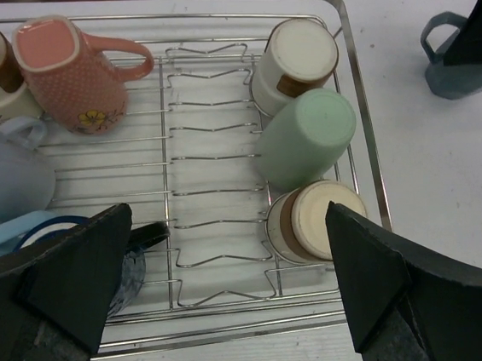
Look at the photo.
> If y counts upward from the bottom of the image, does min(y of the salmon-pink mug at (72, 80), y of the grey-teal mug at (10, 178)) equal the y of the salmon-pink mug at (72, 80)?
no
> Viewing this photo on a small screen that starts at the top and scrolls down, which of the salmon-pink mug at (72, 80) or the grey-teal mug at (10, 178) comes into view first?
the salmon-pink mug
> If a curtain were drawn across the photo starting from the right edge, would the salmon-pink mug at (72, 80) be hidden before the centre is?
no
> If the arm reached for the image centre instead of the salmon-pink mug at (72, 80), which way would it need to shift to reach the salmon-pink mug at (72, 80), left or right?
left
